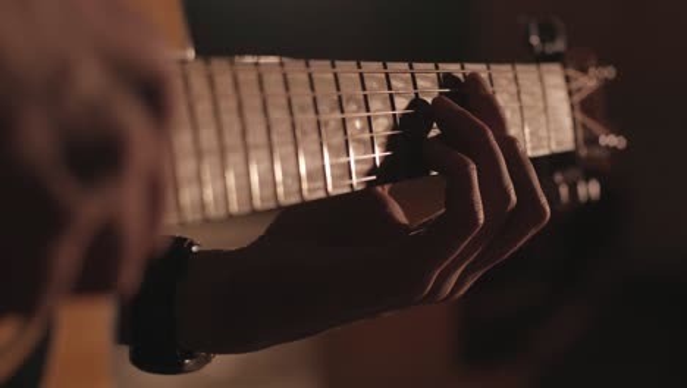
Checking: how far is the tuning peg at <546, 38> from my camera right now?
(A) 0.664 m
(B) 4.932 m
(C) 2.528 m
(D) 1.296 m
A
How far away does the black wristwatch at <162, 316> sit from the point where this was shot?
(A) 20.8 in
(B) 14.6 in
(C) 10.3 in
A
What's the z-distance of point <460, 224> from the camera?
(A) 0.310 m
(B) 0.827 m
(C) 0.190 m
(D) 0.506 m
D
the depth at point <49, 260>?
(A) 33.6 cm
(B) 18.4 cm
A
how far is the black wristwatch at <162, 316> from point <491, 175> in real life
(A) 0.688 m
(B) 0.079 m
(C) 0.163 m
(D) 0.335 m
C
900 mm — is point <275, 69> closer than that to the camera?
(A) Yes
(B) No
A
